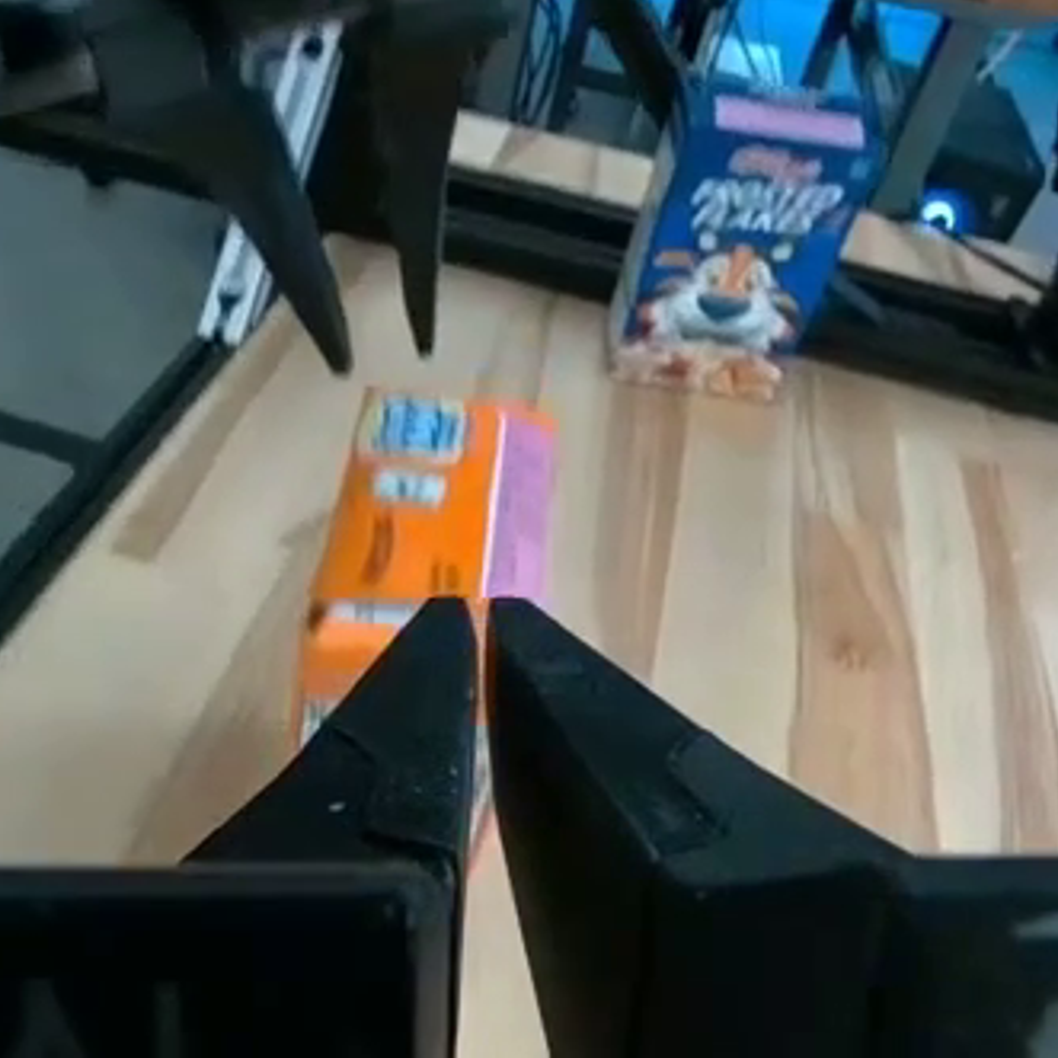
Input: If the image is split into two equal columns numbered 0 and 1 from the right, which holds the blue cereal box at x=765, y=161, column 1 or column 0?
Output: Column 0.
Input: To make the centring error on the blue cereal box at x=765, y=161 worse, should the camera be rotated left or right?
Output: Left.
